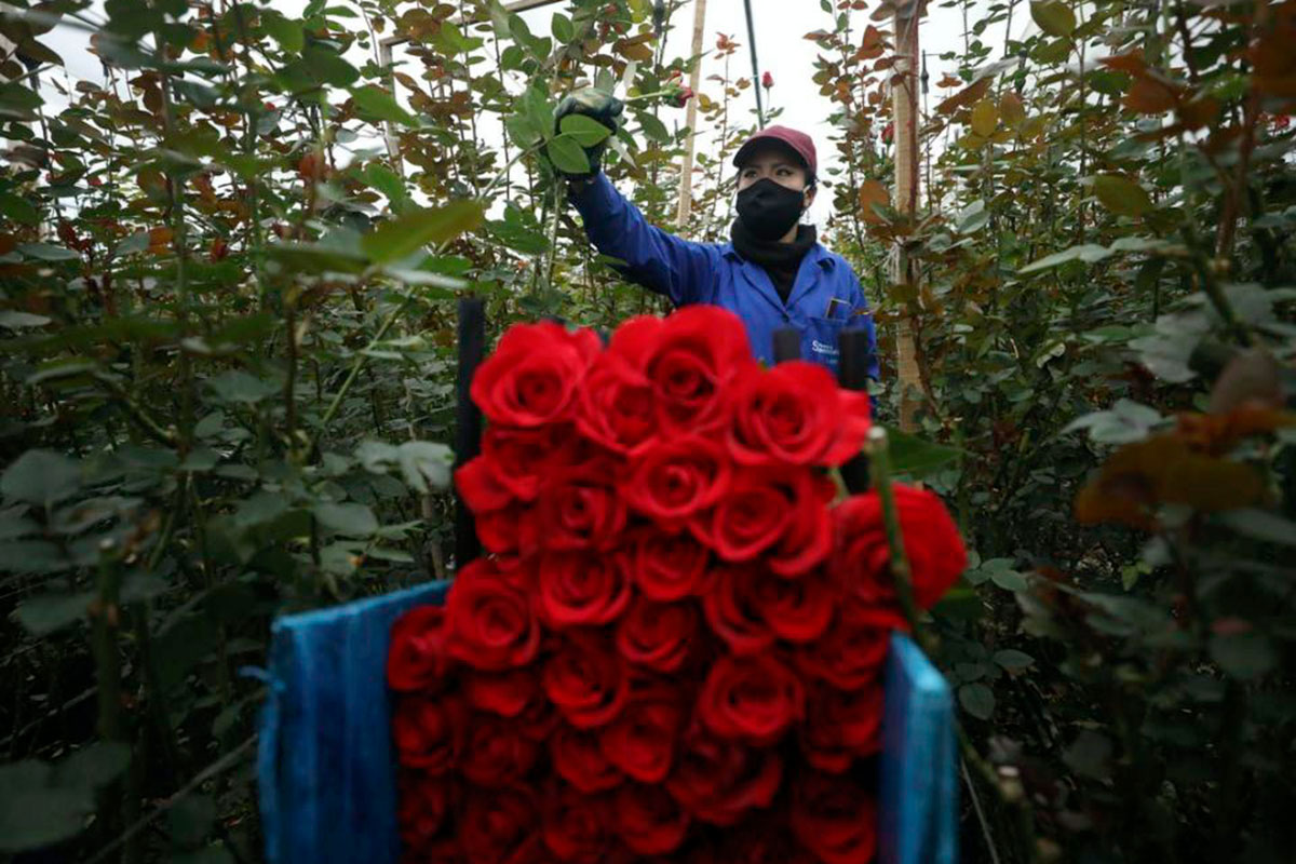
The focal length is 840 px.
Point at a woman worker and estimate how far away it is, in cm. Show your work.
Pixel: (756, 247)
Endpoints: (556, 112), (873, 323)
Apparent size = sqrt((873 - 556)^2 + (323 - 112)^2) = 381 px
Actual size ≈ 74.5 cm
Depth = focal length * actual size / apparent size = 840 * 74.5 / 381 = 164.3 cm
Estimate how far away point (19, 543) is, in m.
0.587
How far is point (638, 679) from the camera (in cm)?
57.2
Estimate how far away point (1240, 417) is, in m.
0.517
